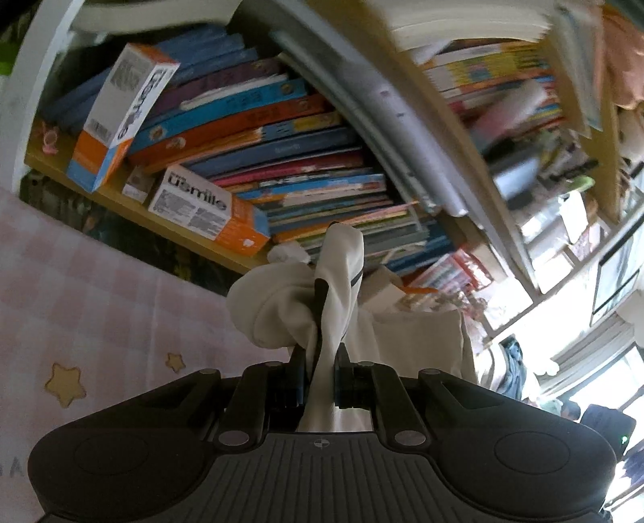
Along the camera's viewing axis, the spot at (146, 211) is 27.5 cm out.
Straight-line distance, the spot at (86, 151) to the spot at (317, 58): 23.8 cm.
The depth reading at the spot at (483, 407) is 6.6 cm.
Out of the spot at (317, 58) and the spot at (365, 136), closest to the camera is the spot at (317, 58).
